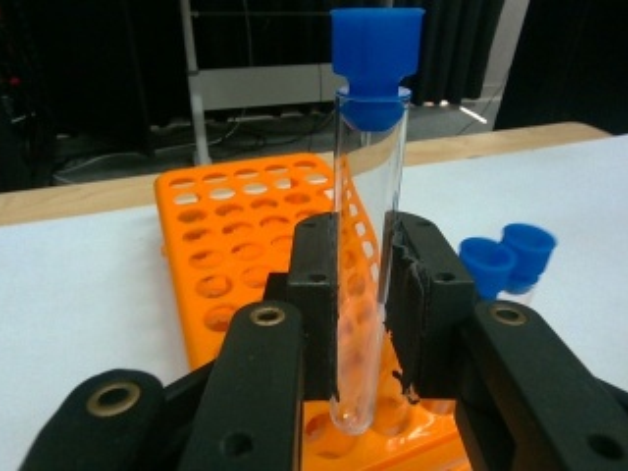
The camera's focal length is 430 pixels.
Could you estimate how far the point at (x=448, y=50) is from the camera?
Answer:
It's about 224.5 cm away.
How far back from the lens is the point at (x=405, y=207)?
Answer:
It's about 37.0 cm away.
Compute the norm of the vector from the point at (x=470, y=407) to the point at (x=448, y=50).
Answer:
Roughly 249.4 cm.
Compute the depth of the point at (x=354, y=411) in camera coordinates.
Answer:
Looks like 10.2 cm.
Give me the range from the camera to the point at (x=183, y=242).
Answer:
Estimated at 23.8 cm.
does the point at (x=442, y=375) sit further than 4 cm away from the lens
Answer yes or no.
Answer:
yes
